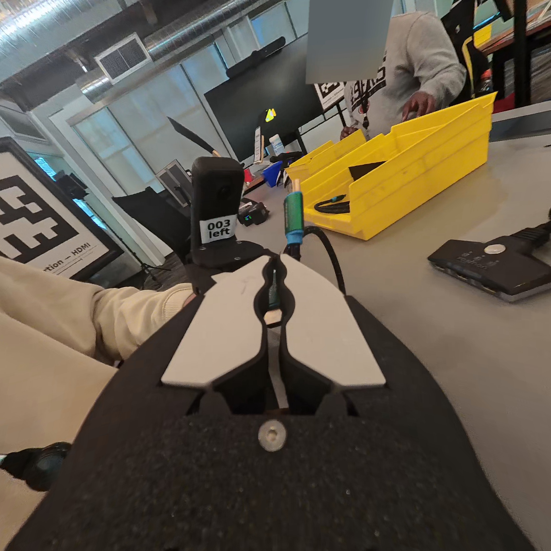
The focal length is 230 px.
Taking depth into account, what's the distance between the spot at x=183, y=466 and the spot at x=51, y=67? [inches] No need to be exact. 214
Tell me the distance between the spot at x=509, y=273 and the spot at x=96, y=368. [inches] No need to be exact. 18
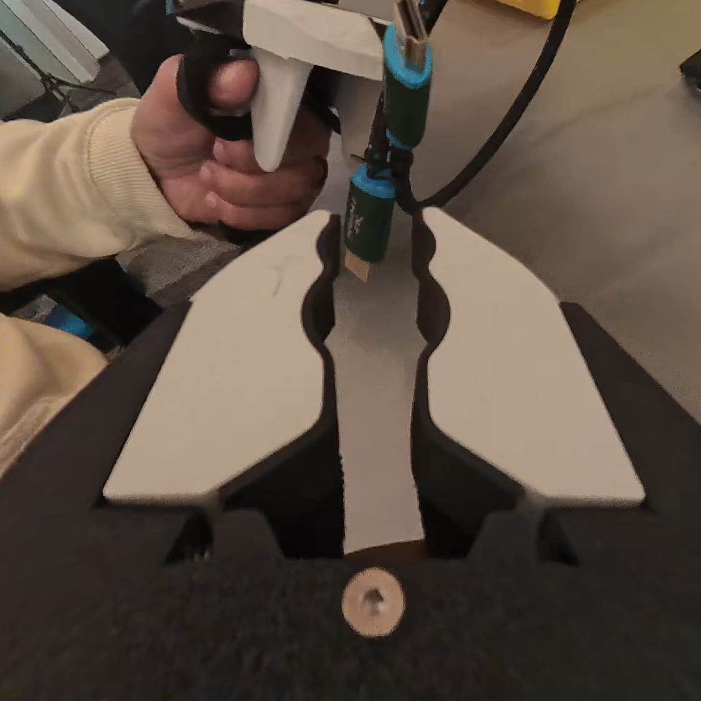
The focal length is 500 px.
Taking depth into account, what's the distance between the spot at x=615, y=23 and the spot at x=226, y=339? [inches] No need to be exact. 13
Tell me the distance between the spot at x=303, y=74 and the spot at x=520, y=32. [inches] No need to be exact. 10
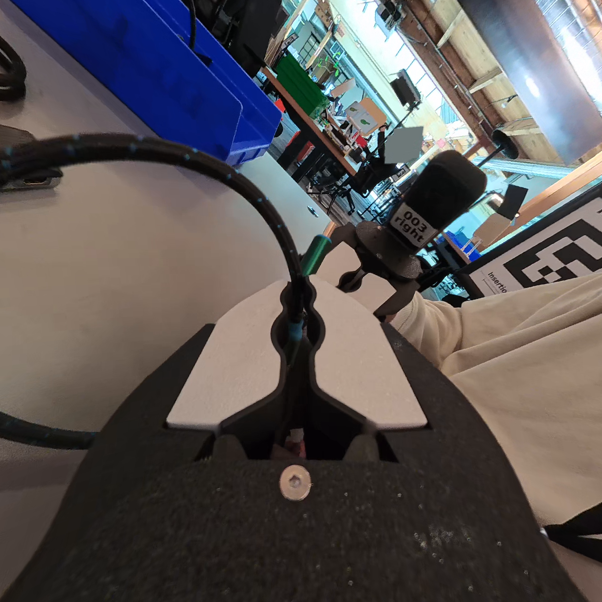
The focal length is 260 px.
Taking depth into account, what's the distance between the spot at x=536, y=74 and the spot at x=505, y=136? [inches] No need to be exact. 36
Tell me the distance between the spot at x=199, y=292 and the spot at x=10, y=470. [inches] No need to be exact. 6
